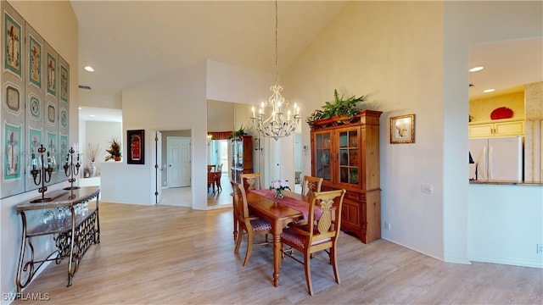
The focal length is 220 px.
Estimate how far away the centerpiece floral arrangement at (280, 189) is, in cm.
304.8
